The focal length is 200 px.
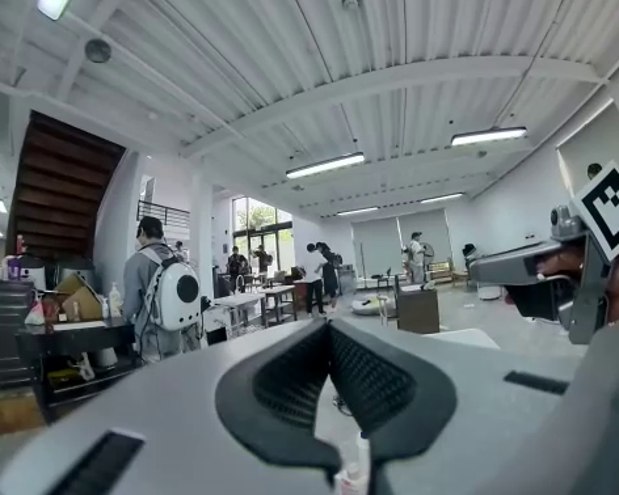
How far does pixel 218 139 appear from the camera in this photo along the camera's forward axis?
6.603ft

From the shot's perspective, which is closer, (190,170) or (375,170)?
(190,170)

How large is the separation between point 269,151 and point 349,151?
4.074 feet

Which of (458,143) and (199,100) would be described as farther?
(458,143)

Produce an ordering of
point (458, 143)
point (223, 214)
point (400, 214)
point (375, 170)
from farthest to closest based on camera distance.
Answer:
point (223, 214) → point (400, 214) → point (375, 170) → point (458, 143)

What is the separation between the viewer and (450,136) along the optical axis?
238.9 cm

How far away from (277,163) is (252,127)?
1.211 meters

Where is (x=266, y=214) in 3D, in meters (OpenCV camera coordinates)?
(-1.139, -0.876, 5.168)

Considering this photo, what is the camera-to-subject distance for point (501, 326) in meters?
1.927

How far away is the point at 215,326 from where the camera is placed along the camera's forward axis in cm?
207.5

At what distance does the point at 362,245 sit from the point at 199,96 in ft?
13.521

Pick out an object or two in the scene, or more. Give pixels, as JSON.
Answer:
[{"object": "pale bottle", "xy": [352, 493]}]

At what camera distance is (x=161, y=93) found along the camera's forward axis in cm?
134.1

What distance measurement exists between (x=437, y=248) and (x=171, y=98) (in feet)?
17.357

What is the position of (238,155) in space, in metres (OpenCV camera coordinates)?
(-1.088, -1.352, 2.689)

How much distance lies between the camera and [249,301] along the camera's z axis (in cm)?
286.5

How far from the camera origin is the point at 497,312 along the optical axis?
2.344 meters

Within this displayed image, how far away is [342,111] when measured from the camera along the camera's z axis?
1.946 metres
